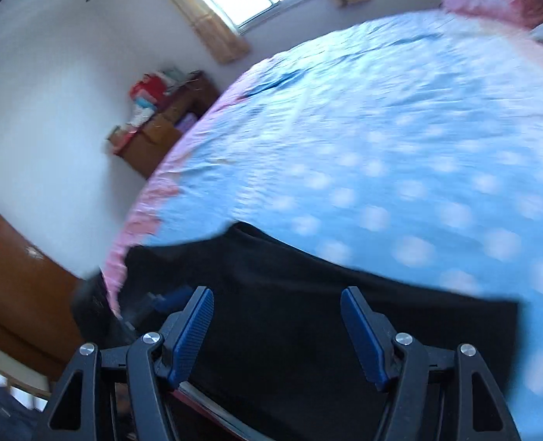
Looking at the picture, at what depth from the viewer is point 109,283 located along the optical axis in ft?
1.845

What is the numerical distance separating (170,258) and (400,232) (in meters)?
0.340

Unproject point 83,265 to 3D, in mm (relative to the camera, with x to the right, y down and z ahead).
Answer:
(-1673, 380, 1607)

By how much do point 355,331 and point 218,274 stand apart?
246 mm

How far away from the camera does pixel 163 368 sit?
61 mm

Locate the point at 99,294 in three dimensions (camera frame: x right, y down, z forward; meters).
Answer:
(-0.206, 0.086, 0.221)

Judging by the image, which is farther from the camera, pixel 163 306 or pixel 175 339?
pixel 163 306

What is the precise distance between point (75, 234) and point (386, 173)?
2299mm

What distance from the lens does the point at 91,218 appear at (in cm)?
172.4

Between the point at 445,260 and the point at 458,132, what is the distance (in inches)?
7.09

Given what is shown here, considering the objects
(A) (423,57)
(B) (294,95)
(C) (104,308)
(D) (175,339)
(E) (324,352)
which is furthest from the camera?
(B) (294,95)

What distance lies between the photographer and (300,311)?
0.709ft

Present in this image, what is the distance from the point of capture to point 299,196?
1.053ft

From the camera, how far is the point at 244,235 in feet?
1.032

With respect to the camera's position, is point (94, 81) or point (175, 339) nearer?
point (175, 339)

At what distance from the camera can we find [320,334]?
192 millimetres

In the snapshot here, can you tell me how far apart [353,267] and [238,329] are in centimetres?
14.3

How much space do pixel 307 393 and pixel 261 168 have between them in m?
0.362

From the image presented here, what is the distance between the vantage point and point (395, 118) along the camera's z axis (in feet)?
0.977

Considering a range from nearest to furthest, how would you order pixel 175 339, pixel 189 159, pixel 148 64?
pixel 175 339 → pixel 189 159 → pixel 148 64

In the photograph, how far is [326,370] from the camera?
169mm

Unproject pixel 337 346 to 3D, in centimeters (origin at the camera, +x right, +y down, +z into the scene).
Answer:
(5.5, 10.6, 17.6)
